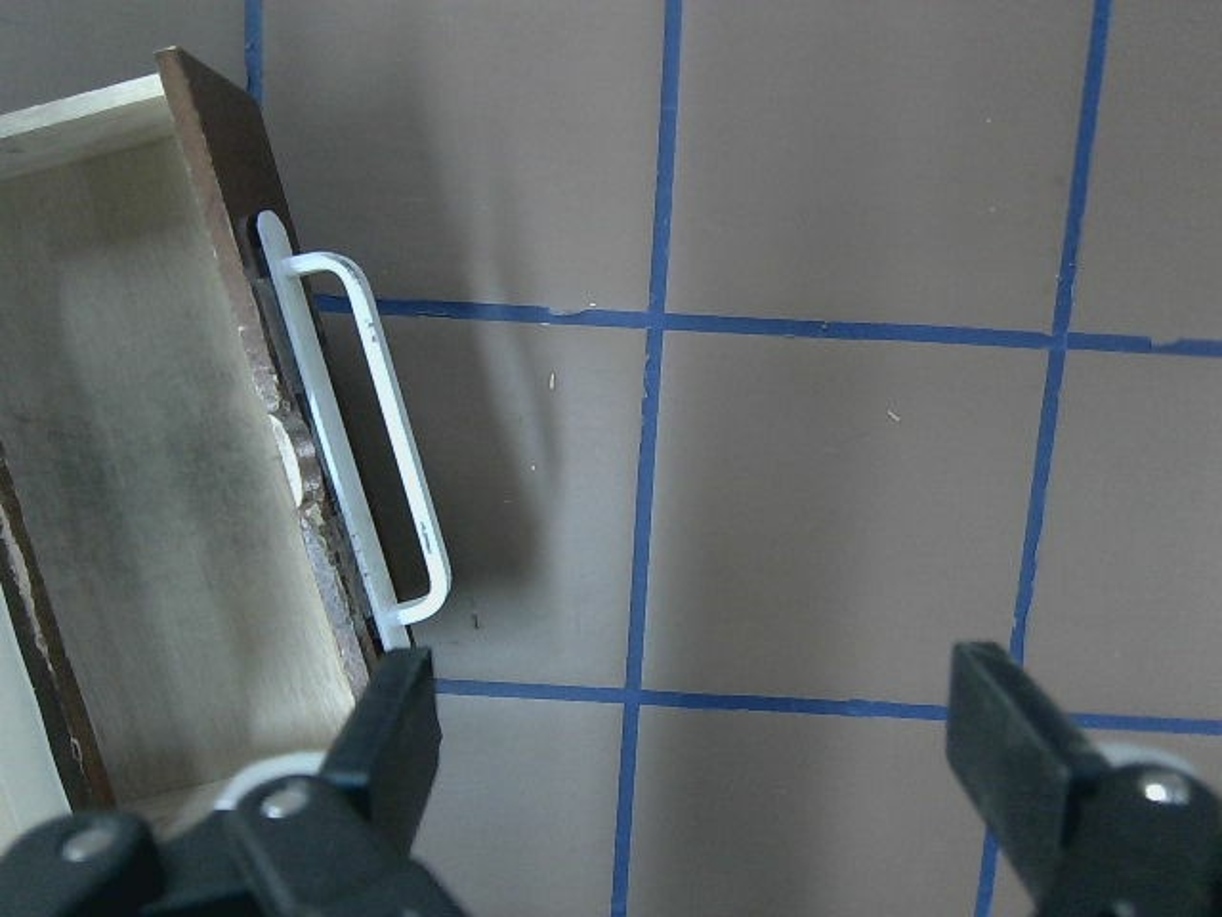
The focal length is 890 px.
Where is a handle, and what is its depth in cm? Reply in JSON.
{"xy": [287, 266], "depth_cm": 36.6}
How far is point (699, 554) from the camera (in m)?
0.545
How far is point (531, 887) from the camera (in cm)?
58.3
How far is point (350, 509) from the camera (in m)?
0.379
